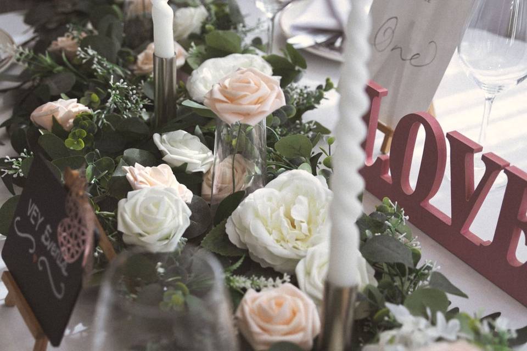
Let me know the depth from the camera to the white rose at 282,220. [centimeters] 91.2 centimeters
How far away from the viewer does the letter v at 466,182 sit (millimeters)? 1012 millimeters
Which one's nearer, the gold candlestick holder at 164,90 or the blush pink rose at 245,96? the blush pink rose
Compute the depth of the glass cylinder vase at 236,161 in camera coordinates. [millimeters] 997 millimeters
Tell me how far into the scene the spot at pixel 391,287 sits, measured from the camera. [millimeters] 892 millimeters
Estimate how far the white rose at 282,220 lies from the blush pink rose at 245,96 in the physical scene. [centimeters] 13.0 centimeters
